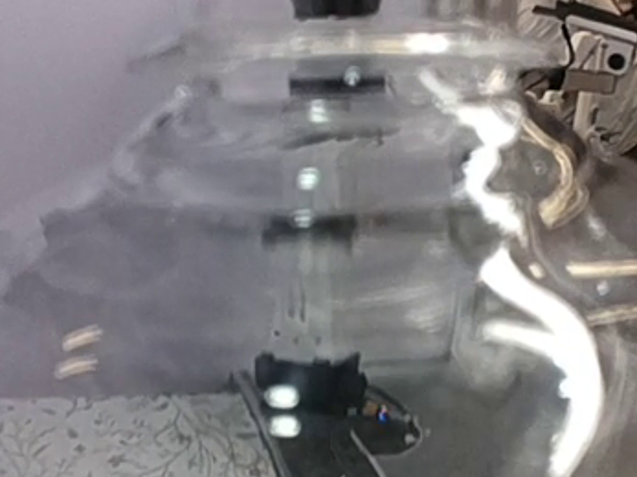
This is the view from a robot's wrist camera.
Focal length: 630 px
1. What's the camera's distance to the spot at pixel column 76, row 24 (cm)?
58.0 centimetres, roughly.
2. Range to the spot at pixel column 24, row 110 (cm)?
Roughly 59.6 centimetres.
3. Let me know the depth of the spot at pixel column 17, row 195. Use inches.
24.6 inches.
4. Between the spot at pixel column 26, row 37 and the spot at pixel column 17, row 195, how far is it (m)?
Somewhere around 0.168 metres.
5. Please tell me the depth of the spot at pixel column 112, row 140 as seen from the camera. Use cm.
Approximately 63.2 centimetres.
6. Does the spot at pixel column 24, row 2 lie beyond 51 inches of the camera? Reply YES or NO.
NO.
